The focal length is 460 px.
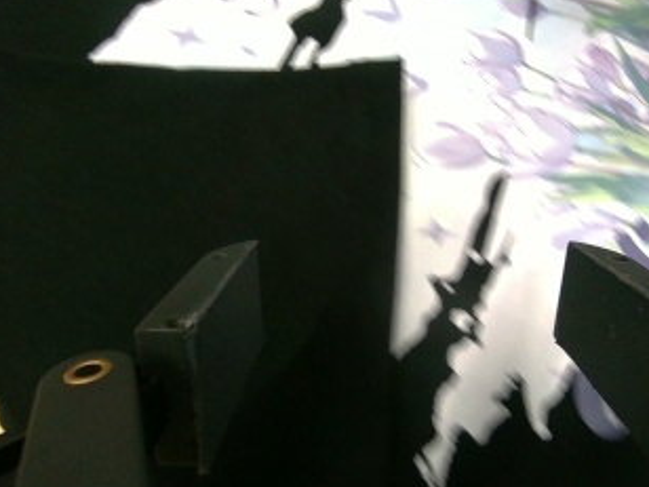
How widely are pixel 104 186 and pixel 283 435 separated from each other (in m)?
0.10

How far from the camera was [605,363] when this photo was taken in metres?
0.08

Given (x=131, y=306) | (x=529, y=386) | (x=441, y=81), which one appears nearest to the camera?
(x=529, y=386)

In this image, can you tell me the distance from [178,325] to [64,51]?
160 millimetres

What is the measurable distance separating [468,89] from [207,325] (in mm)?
128

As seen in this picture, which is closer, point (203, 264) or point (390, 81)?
point (203, 264)

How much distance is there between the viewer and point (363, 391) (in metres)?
0.12

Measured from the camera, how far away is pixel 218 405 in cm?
7.8

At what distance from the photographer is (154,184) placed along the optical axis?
0.503 feet

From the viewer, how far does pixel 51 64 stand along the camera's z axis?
180 millimetres

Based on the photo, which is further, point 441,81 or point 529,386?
point 441,81

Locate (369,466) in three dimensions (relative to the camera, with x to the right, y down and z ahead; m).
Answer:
(0.011, 0.054, 0.111)

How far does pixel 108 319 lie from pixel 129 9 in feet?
0.42

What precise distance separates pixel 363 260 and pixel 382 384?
0.04m

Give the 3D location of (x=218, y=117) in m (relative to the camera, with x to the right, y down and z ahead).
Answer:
(-0.036, -0.044, 0.162)

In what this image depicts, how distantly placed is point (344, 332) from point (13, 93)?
14.9 centimetres

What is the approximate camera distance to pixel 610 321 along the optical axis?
0.08m

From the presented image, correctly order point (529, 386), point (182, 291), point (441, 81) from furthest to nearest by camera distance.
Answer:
point (441, 81)
point (529, 386)
point (182, 291)

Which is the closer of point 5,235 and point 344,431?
point 344,431

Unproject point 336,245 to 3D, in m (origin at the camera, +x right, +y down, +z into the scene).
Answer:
(0.004, 0.001, 0.137)

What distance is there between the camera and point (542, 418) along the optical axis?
0.363ft

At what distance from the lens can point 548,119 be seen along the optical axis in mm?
150

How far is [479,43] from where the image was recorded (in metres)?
0.17
